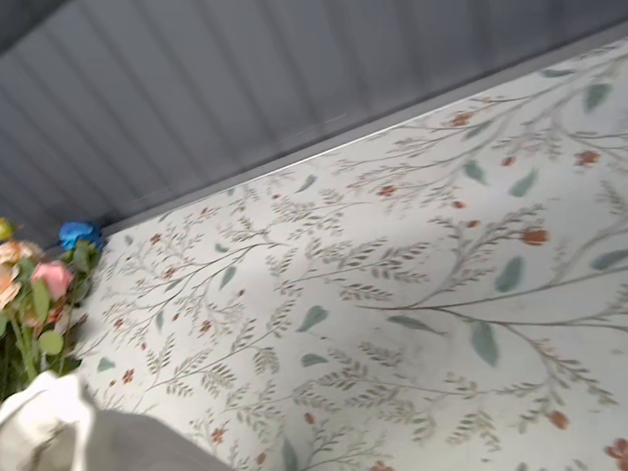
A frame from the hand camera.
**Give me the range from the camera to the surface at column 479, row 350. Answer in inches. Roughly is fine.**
14 inches, roughly.

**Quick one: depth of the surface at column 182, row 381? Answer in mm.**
The depth is 428 millimeters.

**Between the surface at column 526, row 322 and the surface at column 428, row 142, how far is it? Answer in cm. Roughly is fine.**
Just about 20 centimeters.

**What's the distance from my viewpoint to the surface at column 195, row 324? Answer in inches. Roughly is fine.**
Roughly 18 inches from the viewpoint.

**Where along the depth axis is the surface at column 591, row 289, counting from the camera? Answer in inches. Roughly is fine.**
I'd estimate 14 inches.

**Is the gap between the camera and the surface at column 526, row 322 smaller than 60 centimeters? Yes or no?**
Yes

